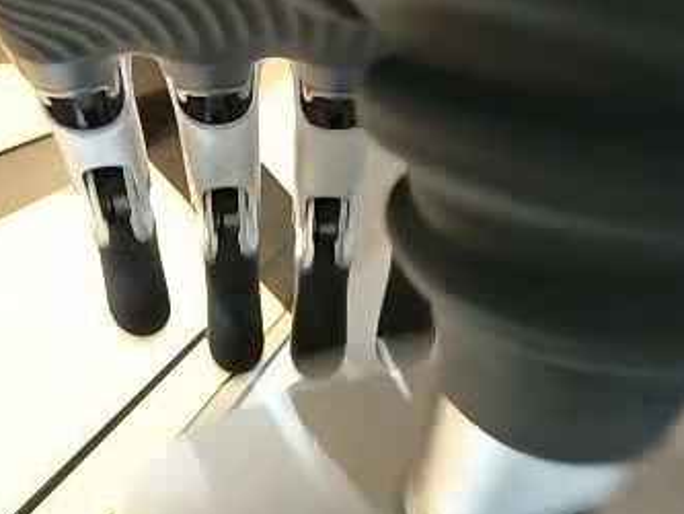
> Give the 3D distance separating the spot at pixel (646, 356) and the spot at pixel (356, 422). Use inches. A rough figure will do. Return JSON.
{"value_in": 3}
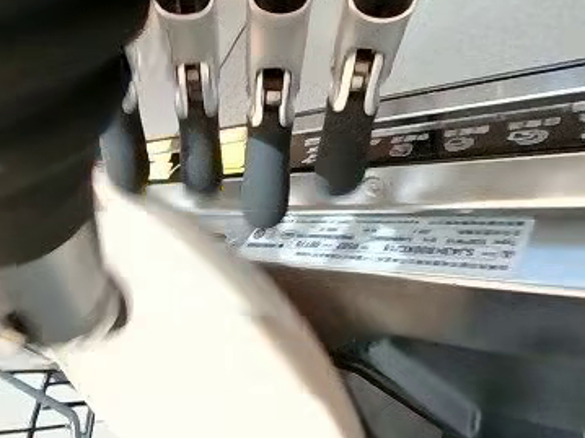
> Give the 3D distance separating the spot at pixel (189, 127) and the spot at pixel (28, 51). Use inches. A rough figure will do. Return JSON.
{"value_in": 3}
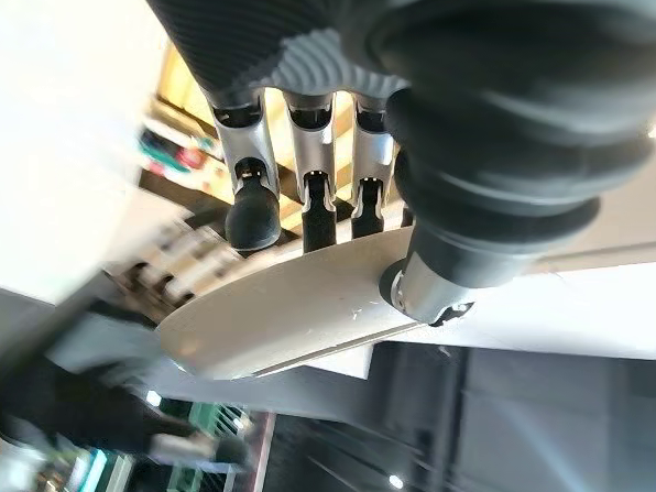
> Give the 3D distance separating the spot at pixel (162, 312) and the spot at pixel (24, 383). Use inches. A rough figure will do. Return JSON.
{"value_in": 3}
